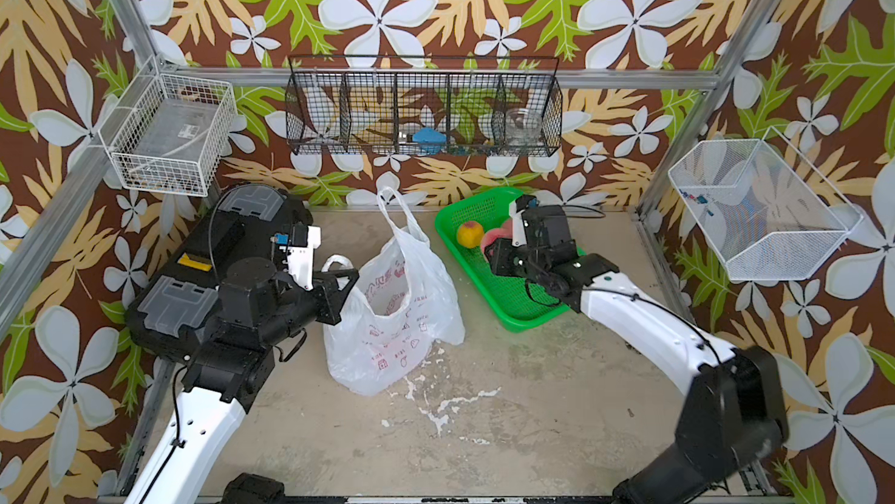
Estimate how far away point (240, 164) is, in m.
1.157
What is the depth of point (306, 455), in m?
0.833
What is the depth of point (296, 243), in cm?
61.1
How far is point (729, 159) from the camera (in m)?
0.966
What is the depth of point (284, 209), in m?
0.992
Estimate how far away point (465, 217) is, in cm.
113.0
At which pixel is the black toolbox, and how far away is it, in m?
(251, 218), 0.969 m
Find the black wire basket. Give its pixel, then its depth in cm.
(370, 105), 98.7 cm
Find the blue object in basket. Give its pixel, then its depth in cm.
(429, 140), 96.6 cm
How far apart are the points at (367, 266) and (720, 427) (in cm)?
56.6
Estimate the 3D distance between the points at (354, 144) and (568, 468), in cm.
84.0
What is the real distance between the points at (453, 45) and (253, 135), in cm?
52.2
